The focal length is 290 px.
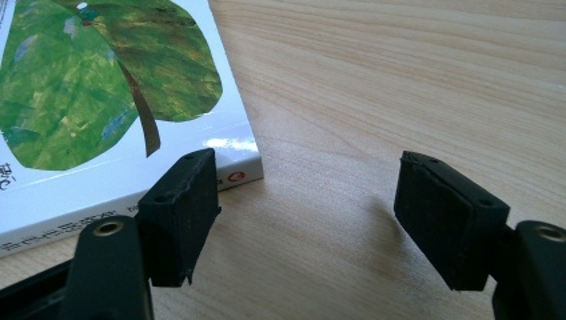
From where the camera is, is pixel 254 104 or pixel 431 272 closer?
pixel 431 272

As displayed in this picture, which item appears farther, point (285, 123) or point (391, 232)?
point (285, 123)

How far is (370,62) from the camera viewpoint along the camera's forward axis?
14.6 centimetres

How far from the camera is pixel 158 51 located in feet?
0.405

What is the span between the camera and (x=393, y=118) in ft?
0.426

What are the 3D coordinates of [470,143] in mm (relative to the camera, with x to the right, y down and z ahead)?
(80, -7, 123)

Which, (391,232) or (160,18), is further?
(160,18)

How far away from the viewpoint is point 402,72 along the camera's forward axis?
14.3cm

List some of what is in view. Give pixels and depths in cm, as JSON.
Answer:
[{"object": "book", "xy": [100, 87], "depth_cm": 11.2}]

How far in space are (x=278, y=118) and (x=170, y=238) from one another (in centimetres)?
7.9

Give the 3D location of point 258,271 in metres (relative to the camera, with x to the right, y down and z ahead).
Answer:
(-0.008, 0.039, 0.101)

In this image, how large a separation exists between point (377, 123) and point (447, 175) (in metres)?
0.059

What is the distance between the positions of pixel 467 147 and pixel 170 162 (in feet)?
0.390

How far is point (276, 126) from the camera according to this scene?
129mm

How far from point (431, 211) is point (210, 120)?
7.5 cm

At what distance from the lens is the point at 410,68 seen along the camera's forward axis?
0.144 metres

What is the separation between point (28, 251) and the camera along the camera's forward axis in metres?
0.104

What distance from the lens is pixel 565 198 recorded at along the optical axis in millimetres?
111
